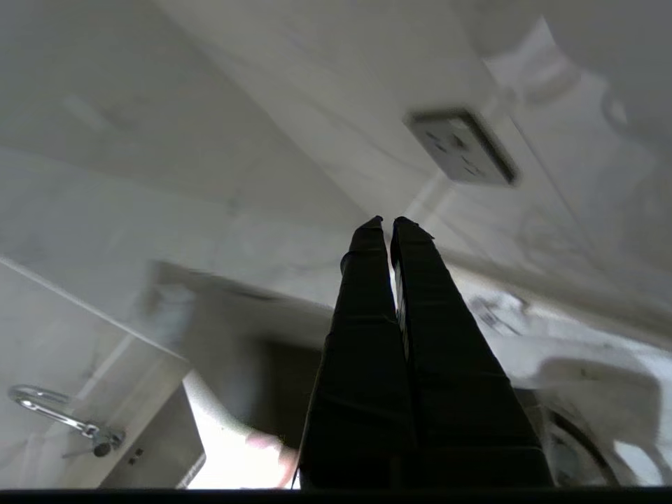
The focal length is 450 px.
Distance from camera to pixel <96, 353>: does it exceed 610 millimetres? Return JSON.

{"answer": true}

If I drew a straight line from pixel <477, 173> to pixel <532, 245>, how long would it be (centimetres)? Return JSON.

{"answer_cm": 10.6}

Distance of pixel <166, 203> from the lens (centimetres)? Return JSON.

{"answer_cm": 72.6}

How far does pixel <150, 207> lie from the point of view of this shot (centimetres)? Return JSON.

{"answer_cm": 71.7}

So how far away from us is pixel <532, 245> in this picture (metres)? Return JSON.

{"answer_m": 0.471}

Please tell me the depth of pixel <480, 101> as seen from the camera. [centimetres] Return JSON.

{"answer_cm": 34.4}

